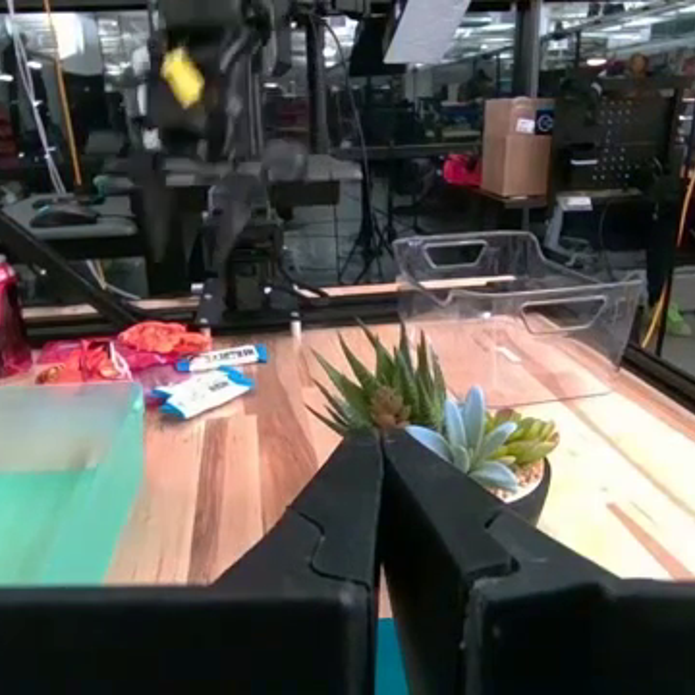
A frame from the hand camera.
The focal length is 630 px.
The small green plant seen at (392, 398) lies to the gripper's right.
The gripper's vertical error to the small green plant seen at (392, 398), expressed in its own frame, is 88 millimetres down.
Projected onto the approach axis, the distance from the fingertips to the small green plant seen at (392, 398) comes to 209 millimetres.
